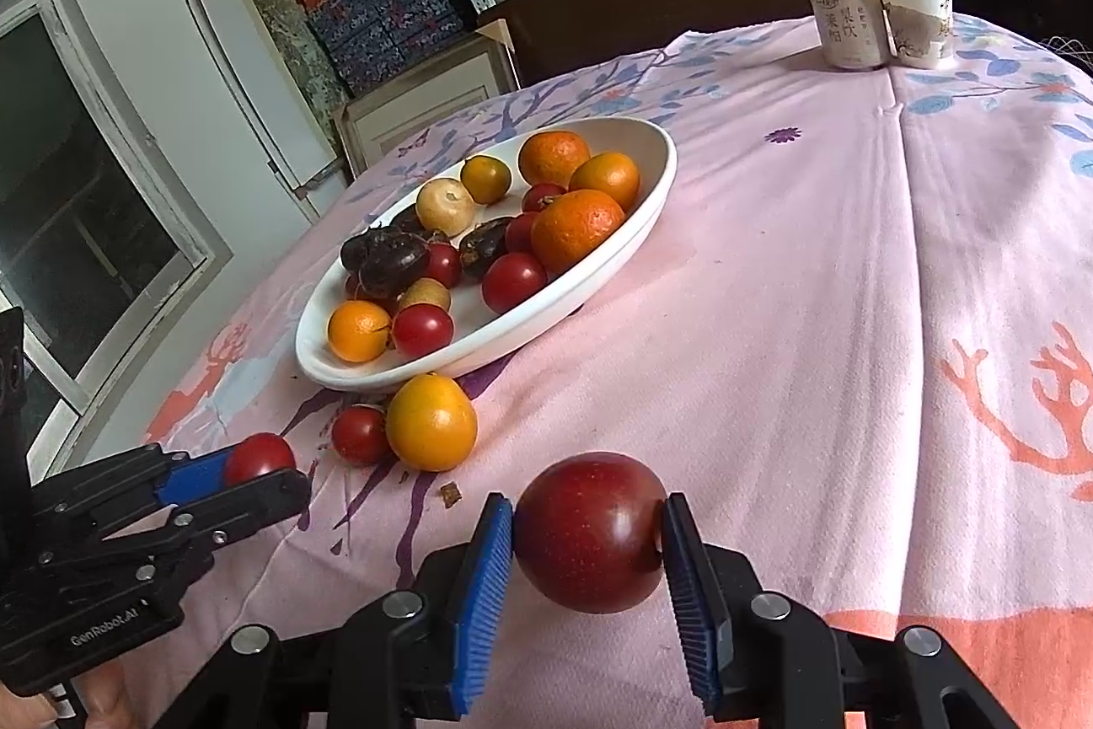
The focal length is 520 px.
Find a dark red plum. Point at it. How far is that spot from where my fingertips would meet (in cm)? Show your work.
Where the fingertips would meet: at (593, 521), depth ≈ 12.9 cm
Dark red plum: at (590, 533), depth ≈ 11.1 cm
Ahead = object depth - fingertip depth = 11.1 - 12.9 = -1.8 cm
Right of the fingertips ≈ -0.1 cm
Down from the fingertips ≈ -0.2 cm
Straight-line distance = √(ahead² + right² + down²) = √((-1.8)² + (-0.1)² + (-0.2)²) = 1.8 cm
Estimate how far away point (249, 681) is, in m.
0.05
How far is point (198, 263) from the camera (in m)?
1.16
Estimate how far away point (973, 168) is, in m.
0.20
